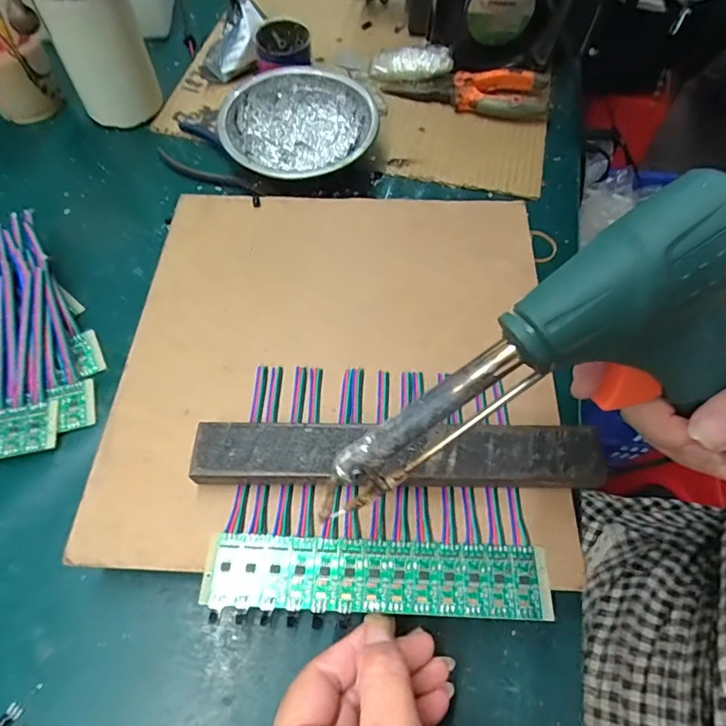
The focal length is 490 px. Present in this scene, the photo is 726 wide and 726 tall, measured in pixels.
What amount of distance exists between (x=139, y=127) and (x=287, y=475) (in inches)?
14.79

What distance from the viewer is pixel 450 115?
460mm

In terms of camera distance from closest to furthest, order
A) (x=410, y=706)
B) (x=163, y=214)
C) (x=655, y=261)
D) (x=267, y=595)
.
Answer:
(x=655, y=261) < (x=410, y=706) < (x=267, y=595) < (x=163, y=214)

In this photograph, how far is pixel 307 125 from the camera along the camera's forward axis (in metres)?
0.43

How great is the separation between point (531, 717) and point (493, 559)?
3.13 inches

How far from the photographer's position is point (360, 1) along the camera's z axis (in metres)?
0.51

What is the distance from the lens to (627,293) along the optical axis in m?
0.16

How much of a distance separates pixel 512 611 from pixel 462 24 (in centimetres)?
47.1

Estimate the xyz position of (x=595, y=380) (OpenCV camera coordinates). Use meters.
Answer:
(0.098, 0.007, 0.205)

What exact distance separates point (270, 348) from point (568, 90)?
1.496 feet

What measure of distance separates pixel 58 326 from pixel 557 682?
0.36m

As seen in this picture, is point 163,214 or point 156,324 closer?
point 156,324

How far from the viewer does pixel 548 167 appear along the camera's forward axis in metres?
0.43

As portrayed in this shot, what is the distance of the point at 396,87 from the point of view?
1.542 feet

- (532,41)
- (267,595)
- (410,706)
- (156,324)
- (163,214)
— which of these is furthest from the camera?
(532,41)

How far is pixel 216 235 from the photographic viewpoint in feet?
1.13

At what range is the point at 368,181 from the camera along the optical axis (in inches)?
16.68

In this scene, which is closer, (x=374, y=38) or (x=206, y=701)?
(x=206, y=701)

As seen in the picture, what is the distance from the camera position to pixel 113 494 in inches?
10.01

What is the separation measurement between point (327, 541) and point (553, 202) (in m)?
0.33

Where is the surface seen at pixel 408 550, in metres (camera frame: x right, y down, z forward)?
(0.022, 0.093, 0.242)

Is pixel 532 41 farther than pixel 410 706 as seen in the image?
Yes

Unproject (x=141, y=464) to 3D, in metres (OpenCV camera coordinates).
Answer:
(-0.120, 0.055, 0.262)
